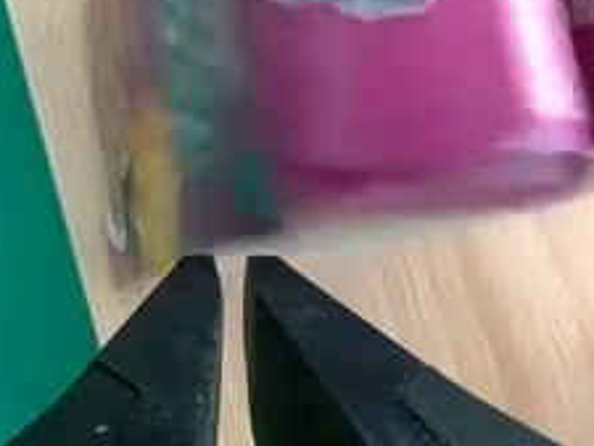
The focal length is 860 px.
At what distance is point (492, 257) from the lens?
0.785 feet

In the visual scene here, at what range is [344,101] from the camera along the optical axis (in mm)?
90

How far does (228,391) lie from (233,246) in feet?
0.334

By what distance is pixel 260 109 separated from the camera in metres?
0.096

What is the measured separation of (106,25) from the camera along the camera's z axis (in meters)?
0.213

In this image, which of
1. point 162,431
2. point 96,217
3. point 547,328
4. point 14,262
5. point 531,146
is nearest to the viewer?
point 162,431

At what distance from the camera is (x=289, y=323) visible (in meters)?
0.087

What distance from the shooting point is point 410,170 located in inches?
3.51

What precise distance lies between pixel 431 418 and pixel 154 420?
2.1 cm

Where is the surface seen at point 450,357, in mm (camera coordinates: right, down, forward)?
(38, 34, 232)

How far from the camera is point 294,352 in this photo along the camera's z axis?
8.3 cm

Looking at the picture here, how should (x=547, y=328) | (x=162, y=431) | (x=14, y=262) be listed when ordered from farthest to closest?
(x=14, y=262)
(x=547, y=328)
(x=162, y=431)

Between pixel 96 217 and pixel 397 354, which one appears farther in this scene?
pixel 96 217

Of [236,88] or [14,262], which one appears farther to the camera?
[14,262]

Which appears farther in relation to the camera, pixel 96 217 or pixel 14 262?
pixel 14 262

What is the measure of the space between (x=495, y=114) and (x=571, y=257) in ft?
0.547

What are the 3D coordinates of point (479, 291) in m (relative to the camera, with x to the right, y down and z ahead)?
(0.046, 0.017, 0.237)

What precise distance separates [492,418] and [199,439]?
2.3cm

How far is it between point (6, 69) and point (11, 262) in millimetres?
82

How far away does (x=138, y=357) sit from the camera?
7.6 cm

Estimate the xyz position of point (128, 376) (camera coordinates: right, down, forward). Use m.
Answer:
(-0.014, 0.013, 0.072)

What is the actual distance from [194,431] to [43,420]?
0.038ft

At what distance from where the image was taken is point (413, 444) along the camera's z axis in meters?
0.066
